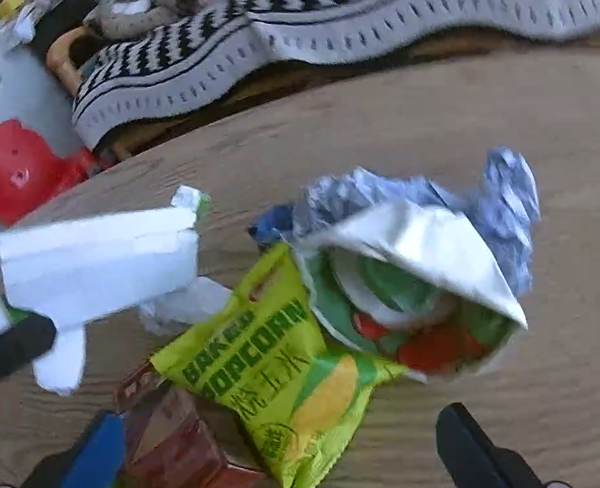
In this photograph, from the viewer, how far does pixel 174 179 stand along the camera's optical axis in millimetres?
374

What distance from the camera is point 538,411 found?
0.134 m

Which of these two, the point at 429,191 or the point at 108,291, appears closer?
the point at 108,291

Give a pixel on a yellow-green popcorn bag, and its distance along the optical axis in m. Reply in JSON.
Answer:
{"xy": [280, 371], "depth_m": 0.139}

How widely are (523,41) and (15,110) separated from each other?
1.614 metres

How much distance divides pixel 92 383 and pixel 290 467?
17.7cm

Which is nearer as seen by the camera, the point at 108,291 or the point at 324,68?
the point at 108,291

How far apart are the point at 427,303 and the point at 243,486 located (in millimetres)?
111

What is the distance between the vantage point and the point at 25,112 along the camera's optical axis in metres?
1.219

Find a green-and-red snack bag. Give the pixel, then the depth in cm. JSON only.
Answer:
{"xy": [416, 293], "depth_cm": 14.7}

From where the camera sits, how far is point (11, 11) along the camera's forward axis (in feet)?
3.665

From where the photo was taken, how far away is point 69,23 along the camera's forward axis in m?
1.152

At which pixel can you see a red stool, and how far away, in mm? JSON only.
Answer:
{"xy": [14, 177], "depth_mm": 1037}

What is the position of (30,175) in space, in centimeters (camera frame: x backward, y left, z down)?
(-107.5, 86.8, -25.6)

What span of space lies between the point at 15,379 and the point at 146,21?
1008 millimetres

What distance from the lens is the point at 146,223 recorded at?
17.1 centimetres

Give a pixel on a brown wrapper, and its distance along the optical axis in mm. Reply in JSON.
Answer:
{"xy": [176, 455], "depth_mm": 150}

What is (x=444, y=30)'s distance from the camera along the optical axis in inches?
27.02

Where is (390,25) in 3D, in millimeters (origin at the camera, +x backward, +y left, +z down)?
(-704, -183, -446)

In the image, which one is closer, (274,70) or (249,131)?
(249,131)

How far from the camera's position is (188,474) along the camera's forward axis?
0.467ft
